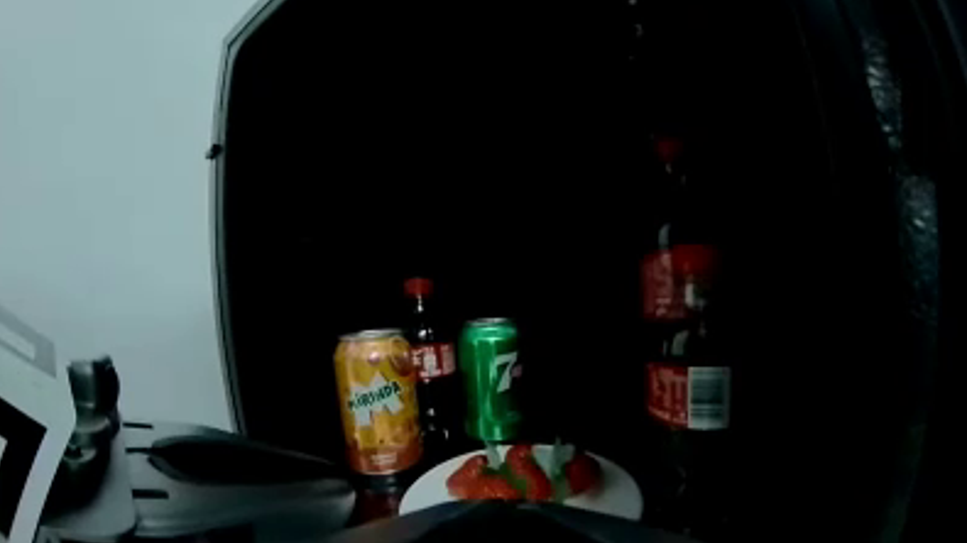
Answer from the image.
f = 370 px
Query: Before the grasp: does the orange Mirinda can at <373, 365> fit within a 2 centimeters grip aperture?
Result: No
Query: Is the green can at <488, 348> or the orange Mirinda can at <373, 365> the nearer one?
Result: The orange Mirinda can
